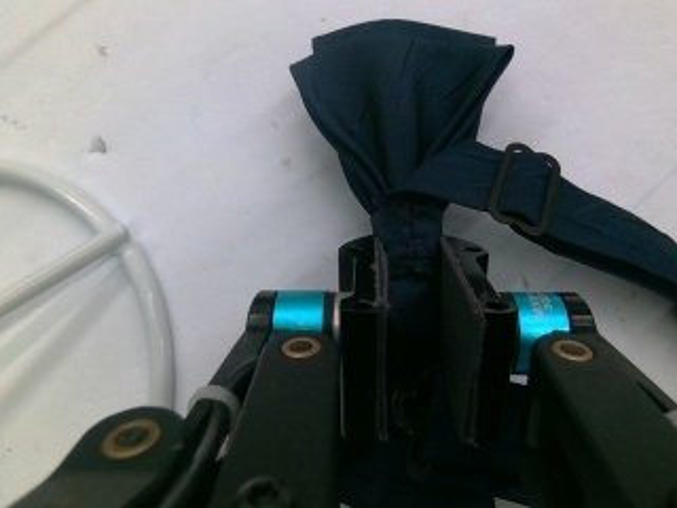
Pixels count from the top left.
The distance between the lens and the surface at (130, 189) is 0.137m.
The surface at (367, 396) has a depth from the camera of 0.078m.
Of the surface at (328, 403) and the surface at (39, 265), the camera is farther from the surface at (39, 265).
